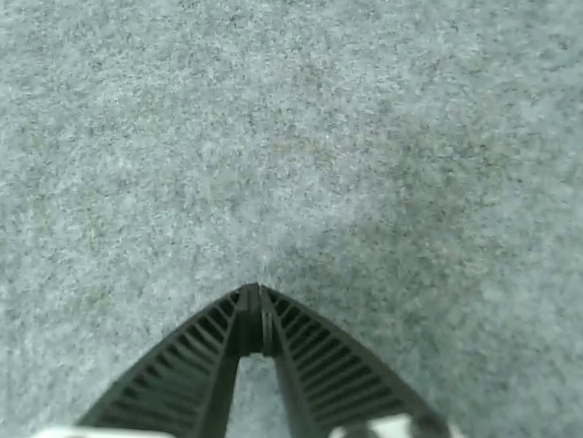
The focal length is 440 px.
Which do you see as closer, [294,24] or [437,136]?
[437,136]

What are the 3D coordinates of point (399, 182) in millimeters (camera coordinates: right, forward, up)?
(42, 174, 14)

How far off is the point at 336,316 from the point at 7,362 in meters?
0.12

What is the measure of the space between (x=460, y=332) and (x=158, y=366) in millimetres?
104

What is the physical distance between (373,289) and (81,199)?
0.398ft

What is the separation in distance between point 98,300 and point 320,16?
156mm

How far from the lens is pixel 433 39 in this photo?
0.648ft

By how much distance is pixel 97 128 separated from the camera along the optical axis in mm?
193

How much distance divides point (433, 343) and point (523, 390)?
0.100 ft

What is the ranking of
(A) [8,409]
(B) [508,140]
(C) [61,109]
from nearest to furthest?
(A) [8,409] → (B) [508,140] → (C) [61,109]

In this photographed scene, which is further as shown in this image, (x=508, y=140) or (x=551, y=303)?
(x=508, y=140)

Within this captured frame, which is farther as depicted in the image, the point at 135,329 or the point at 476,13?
the point at 476,13

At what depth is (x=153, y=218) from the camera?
17.5 cm

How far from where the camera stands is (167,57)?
205 mm

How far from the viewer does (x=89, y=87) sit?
20.2 cm

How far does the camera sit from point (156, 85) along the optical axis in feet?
0.65

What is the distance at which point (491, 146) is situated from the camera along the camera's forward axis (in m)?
0.18

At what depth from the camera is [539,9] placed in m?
0.20

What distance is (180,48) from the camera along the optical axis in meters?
0.21

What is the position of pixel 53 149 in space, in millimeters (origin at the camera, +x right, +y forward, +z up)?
(-102, 190, 30)

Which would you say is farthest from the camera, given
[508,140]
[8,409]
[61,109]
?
[61,109]

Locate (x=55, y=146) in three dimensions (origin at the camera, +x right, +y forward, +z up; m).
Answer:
(-0.101, 0.191, 0.031)

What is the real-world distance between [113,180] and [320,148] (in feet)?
0.28
